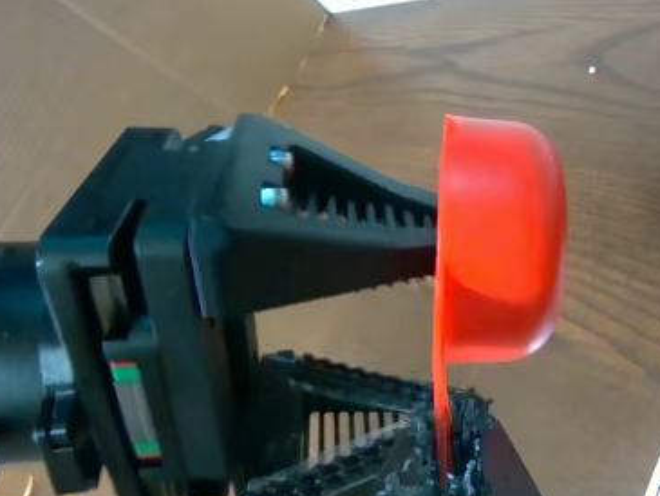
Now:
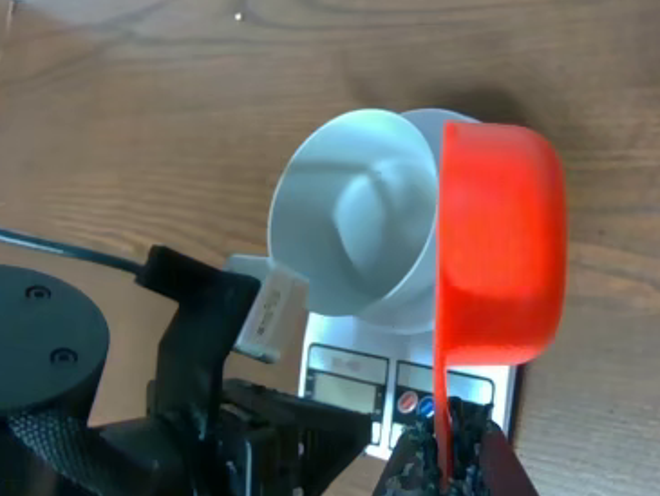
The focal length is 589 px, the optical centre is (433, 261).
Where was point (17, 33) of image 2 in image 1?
[325, 44]
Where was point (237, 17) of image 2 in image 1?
[591, 70]
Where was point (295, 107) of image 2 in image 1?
[657, 184]
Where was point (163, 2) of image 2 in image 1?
[495, 40]
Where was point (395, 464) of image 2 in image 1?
on the gripper
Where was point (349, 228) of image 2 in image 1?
out of view
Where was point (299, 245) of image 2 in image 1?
out of view
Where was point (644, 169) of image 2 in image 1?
out of view
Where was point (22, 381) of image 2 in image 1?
out of view
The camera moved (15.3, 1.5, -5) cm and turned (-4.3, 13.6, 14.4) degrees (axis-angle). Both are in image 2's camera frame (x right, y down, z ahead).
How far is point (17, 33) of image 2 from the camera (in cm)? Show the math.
Match in image 1: (325, 44)
Lens distortion: too large to triangulate
Depth ≈ 82.4 cm
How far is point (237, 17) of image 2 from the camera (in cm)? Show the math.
Match in image 1: (591, 70)
Lens distortion: small
Corrected for the turn = (591, 70) rotated by (4.3, -13.6, -14.4) degrees = (394, 9)
Parallax in x = 394 - 237 = 157 px
Pixels from centre = 394 - 433 = -39 px
Depth = (focal length * move right - pixels from centre * move ahead) / parallax = (589 * 15.3 - (-39) * (-5)) / 157 = (9011.7 - 195) / 157 = 8816.7 / 157 = 56.2 cm
